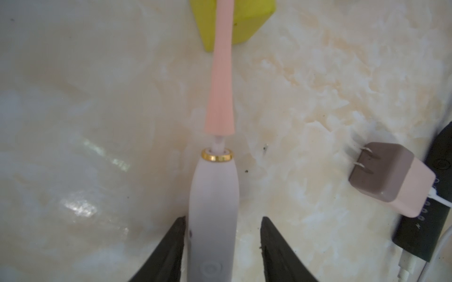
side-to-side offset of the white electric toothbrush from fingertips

left 0.7 centimetres

